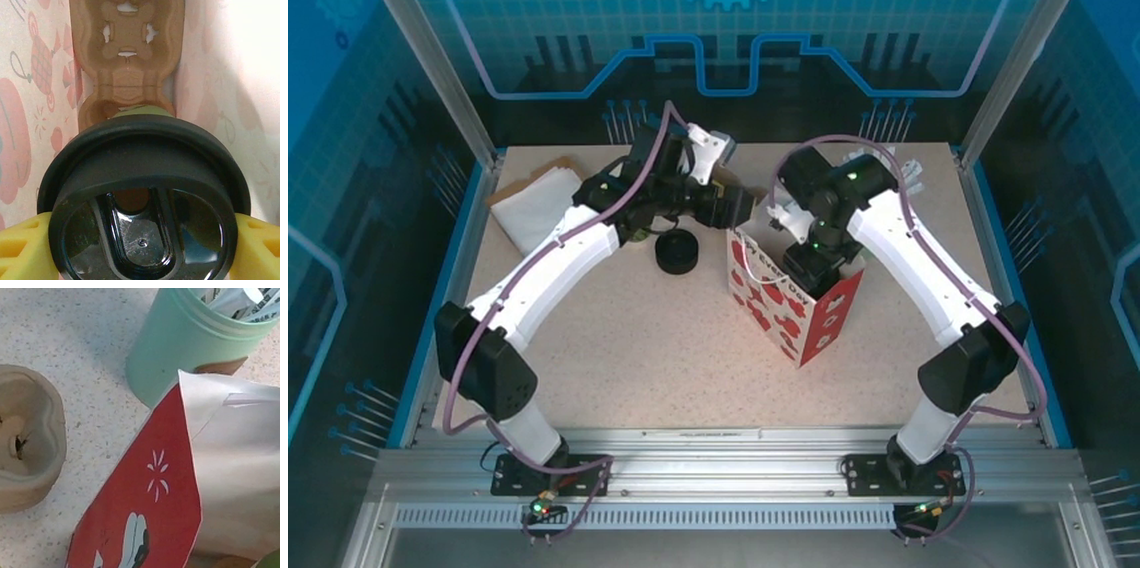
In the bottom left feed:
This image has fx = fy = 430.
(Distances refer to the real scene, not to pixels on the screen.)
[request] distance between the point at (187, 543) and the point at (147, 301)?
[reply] About 450 mm, straight-line.
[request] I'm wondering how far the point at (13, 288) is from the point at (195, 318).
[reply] Around 241 mm, point to point.
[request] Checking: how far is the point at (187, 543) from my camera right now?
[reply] Around 127 mm.
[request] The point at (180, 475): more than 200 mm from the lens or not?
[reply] no
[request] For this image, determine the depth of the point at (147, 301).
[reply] That's 534 mm.
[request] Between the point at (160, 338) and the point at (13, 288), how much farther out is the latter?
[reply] My estimate is 91 mm.
